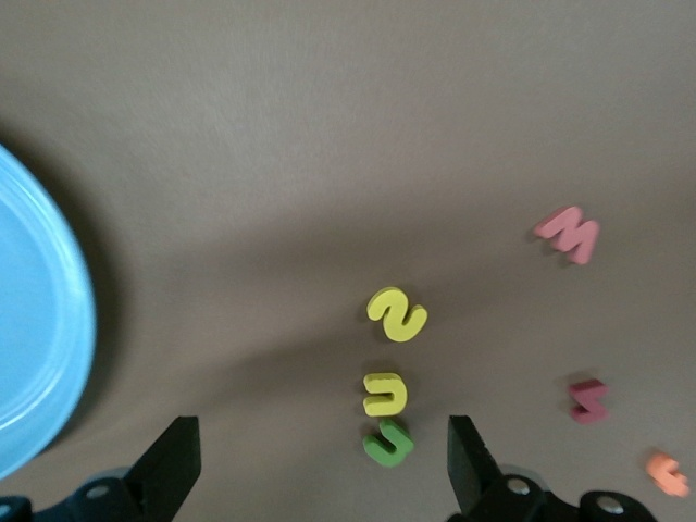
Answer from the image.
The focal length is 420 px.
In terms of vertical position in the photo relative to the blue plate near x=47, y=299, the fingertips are further down.
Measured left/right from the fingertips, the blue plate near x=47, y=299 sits 13.7 cm left.
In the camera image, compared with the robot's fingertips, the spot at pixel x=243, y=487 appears lower.
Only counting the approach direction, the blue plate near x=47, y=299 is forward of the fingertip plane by 4.1 cm.
